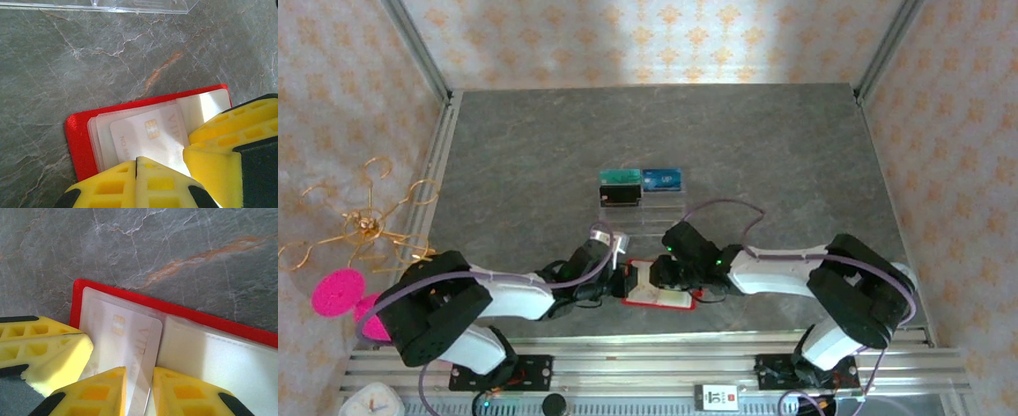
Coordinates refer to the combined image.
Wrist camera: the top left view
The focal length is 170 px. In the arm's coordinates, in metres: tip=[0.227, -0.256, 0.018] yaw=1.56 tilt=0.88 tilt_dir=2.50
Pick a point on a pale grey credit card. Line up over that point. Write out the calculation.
Pale grey credit card: at (143, 138)
Going straight down, the gripper lands at: (129, 165)
Error right in the picture: about 0.010 m
Error up in the picture: about 0.016 m
Picture right, in the arm's axes = (cos(yaw), sin(yaw)) = (cos(1.56), sin(1.56)) = (0.011, 1.000)
Picture up, in the arm's axes = (-sin(yaw), cos(yaw)) = (-1.000, 0.011)
Move = error right * picture right + error up * picture up = 0.010 * (0.011, 1.000) + 0.016 * (-1.000, 0.011) = (-0.016, 0.010) m
Target = tip + move = (0.227, -0.256) + (-0.016, 0.010) = (0.211, -0.246) m
Distance to move = sqrt((-0.016)^2 + 0.010^2) = 0.019 m
Already lined up (within 0.02 m)? 0.019 < 0.02, so yes
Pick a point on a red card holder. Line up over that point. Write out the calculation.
Red card holder: at (80, 143)
Going straight down, the gripper lands at: (129, 165)
Error right in the picture: about -0.030 m
Error up in the picture: about 0.014 m
Picture right, in the arm's axes = (cos(yaw), sin(yaw)) = (cos(1.56), sin(1.56)) = (0.011, 1.000)
Picture up, in the arm's axes = (-sin(yaw), cos(yaw)) = (-1.000, 0.011)
Move = error right * picture right + error up * picture up = -0.030 * (0.011, 1.000) + 0.014 * (-1.000, 0.011) = (-0.014, -0.030) m
Target = tip + move = (0.227, -0.256) + (-0.014, -0.030) = (0.213, -0.286) m
Distance to move = sqrt((-0.014)^2 + (-0.030)^2) = 0.033 m
Already lined up (within 0.02 m)? 0.033 >= 0.02, so no
